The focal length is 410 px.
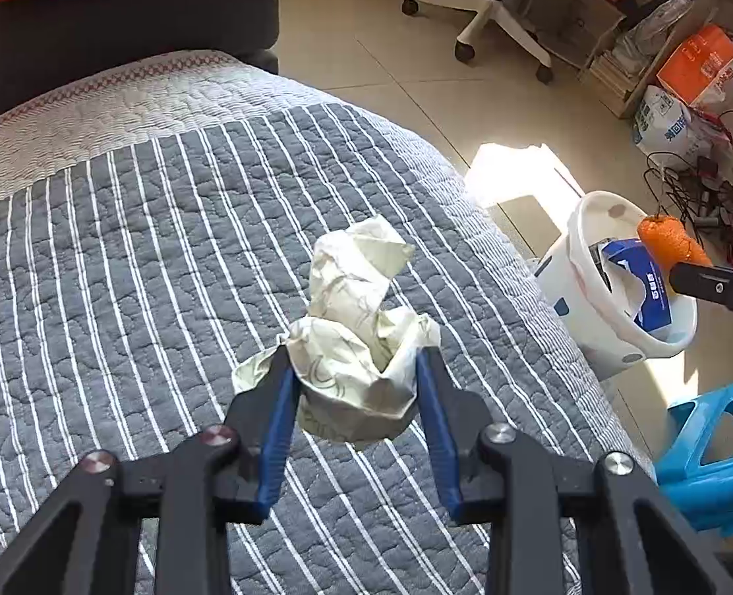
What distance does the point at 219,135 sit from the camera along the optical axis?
0.322 m

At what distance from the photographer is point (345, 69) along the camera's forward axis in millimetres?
886

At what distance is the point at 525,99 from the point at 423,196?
93.7cm

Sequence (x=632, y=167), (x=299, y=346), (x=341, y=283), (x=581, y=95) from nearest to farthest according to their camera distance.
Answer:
(x=299, y=346) < (x=341, y=283) < (x=632, y=167) < (x=581, y=95)

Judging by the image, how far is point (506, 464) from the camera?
0.070m

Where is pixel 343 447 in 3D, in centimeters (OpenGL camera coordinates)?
(-1.4, -9.3, -23.9)

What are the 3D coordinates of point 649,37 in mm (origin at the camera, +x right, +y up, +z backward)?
(964, 829, -893)

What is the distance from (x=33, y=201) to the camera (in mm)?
250

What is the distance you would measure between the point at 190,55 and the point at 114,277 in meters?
0.289

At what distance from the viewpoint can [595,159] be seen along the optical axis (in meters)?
0.970

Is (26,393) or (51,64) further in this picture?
(51,64)

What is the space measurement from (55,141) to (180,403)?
11.07 inches

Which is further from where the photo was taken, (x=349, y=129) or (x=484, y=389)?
(x=349, y=129)

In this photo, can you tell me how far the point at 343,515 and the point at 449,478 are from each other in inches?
6.99

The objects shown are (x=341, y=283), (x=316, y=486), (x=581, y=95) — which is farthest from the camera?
(x=581, y=95)

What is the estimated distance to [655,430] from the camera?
60.3cm

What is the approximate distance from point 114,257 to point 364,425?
0.807 ft

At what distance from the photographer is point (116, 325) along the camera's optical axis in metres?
0.239

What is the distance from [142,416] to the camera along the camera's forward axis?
220mm

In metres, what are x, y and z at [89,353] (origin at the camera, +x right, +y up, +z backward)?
(-0.185, -0.042, -0.225)

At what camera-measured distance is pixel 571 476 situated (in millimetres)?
69

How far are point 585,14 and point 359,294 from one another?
1.972 m

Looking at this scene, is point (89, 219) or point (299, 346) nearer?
point (299, 346)
